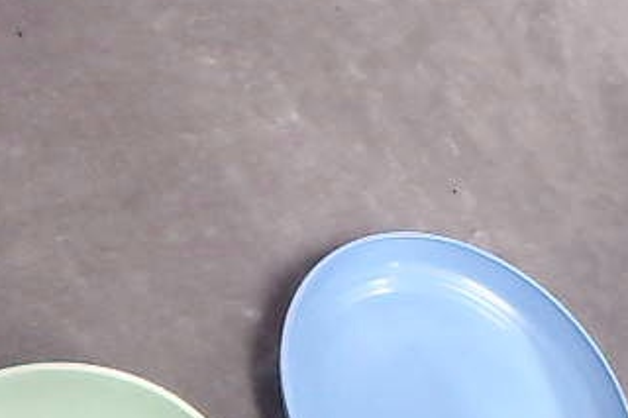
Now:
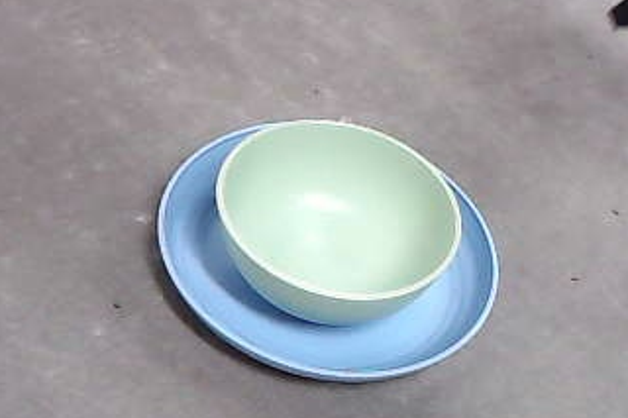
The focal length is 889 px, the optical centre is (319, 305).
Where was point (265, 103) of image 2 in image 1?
[399, 192]
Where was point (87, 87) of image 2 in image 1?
[207, 122]
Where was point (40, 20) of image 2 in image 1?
[164, 21]
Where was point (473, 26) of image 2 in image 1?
[619, 150]
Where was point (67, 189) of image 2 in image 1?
[169, 255]
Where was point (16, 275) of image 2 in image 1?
[96, 363]
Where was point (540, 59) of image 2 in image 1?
out of view
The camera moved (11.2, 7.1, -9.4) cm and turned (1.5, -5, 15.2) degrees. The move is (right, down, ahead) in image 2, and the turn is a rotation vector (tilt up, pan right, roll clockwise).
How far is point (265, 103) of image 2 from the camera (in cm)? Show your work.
Match in image 1: (399, 192)
Lens distortion: small
Corrected for the turn = (399, 192) rotated by (-1.5, 5, -15.2) degrees = (447, 187)
Disparity in x = 447 - 265 = 182 px
Pixels from centre = 447 - 319 = 128 px
Depth = (focal length * move right - pixels from centre * move ahead) / disparity = (889 * 11.2 - 128 * (-9.4)) / 182 = (9956.8 - (-1203.2)) / 182 = 11160 / 182 = 61.3 cm
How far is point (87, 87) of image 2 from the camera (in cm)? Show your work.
Match in image 1: (207, 122)
Lens distortion: small
Corrected for the turn = (207, 122) rotated by (-1.5, 5, -15.2) degrees = (244, 173)
Disparity in x = 244 - 87 = 157 px
Pixels from centre = 244 - 319 = -75 px
Depth = (focal length * move right - pixels from centre * move ahead) / disparity = (889 * 11.2 - (-75) * (-9.4)) / 157 = (9956.8 - 705) / 157 = 9251.8 / 157 = 58.9 cm
